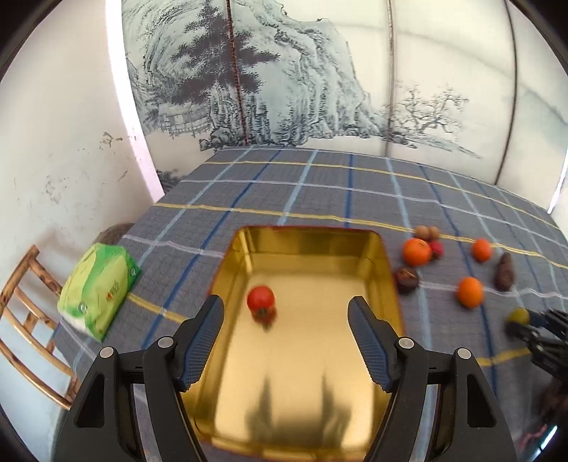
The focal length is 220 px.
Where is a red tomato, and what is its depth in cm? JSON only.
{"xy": [261, 297], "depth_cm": 21.8}
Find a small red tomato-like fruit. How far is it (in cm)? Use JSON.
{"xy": [436, 246], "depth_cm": 25.6}
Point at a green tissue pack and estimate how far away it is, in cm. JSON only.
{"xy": [101, 279], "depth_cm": 20.8}
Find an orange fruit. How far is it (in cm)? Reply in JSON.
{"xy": [417, 252], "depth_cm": 24.5}
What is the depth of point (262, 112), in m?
0.643
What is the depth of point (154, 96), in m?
0.612
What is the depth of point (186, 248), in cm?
31.9
